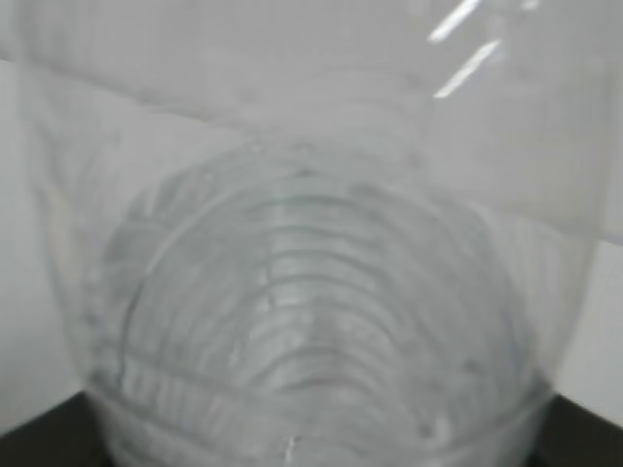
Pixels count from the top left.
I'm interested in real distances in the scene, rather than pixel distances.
Q1. How much is the distance from the point at [586, 327] to the point at [30, 215]?
A1. 457 millimeters

Q2. The point at [587, 291] is how far from the camera?
A2. 417 millimeters

Q3. Tell me how far into the scene the point at [30, 215] sits, measured from the camera.
A3. 390 millimeters

Q4. how far is it the point at [558, 357] to the point at [587, 291]
A4. 94 millimeters

Q5. Give me the depth of the point at [558, 357].
A5. 354 millimeters

Q6. Estimate depth: the point at [36, 238].
A6. 373 millimeters

